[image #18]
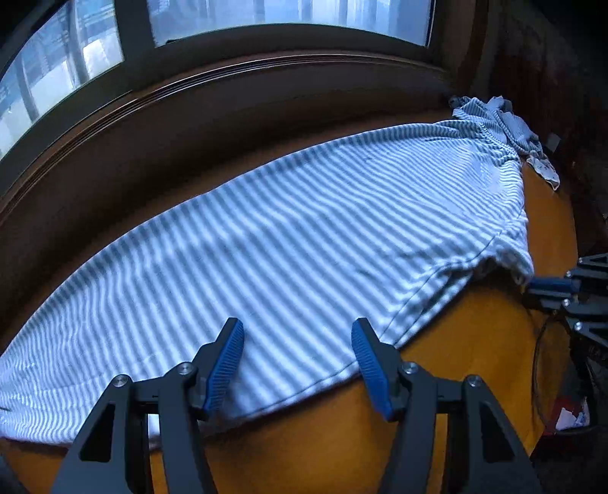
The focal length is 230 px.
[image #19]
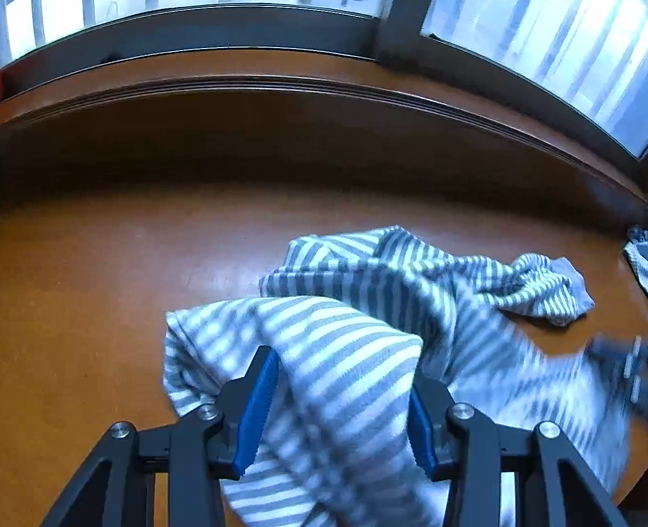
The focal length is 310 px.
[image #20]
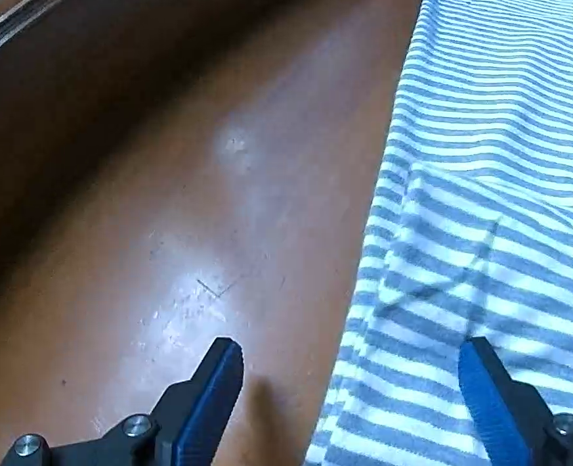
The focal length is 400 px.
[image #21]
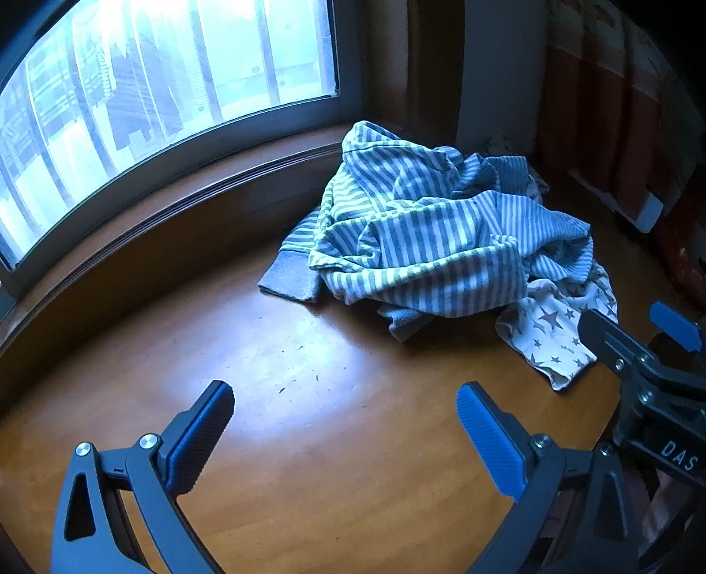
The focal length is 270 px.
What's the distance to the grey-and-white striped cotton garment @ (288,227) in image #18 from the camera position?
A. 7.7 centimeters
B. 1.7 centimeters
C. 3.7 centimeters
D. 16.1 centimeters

D

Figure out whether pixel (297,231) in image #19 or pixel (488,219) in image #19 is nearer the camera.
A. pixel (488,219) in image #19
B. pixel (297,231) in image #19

B

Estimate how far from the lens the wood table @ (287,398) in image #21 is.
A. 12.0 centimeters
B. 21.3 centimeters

B

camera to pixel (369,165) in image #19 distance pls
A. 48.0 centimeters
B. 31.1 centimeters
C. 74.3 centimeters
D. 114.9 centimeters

B

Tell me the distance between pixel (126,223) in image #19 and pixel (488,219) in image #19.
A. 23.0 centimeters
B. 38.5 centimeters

B

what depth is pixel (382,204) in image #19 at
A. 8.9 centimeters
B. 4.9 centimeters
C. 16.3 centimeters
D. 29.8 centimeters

D

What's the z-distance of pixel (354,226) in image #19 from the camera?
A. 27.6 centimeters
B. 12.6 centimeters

A

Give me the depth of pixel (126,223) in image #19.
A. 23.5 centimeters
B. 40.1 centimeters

A

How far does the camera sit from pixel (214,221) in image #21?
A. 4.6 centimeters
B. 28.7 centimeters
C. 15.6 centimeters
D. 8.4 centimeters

B

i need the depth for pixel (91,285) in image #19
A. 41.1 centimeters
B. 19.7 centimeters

B

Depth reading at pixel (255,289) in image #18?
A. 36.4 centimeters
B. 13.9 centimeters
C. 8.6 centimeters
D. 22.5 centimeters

B

